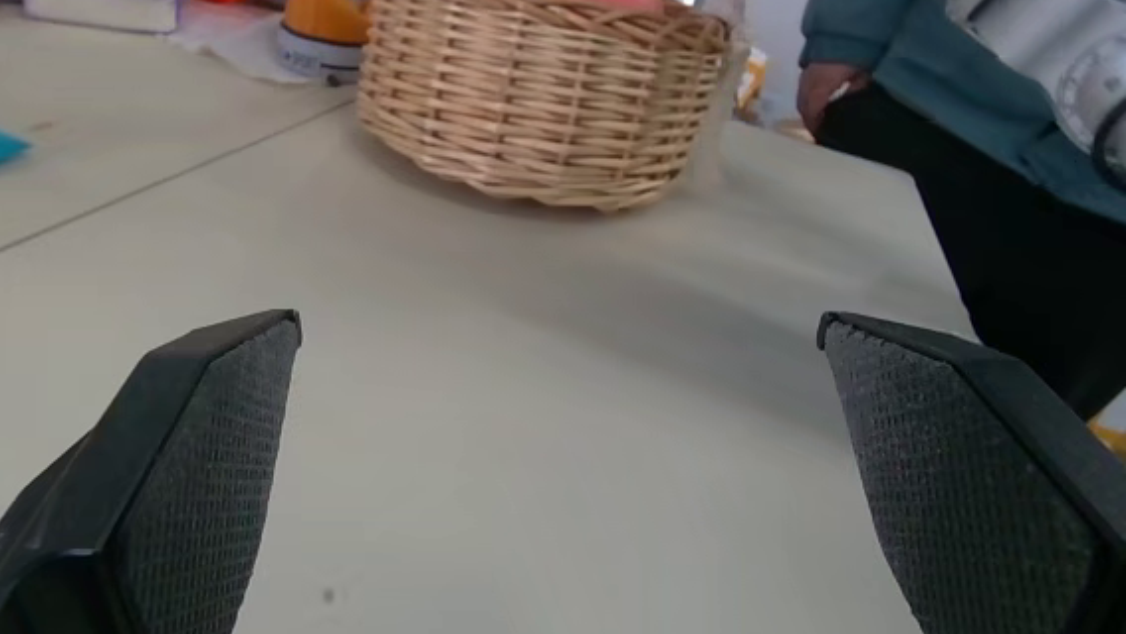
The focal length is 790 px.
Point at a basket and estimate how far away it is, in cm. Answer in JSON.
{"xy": [524, 92], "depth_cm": 36.9}
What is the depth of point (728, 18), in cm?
43.4
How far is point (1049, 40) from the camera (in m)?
0.303
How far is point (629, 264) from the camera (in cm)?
38.2
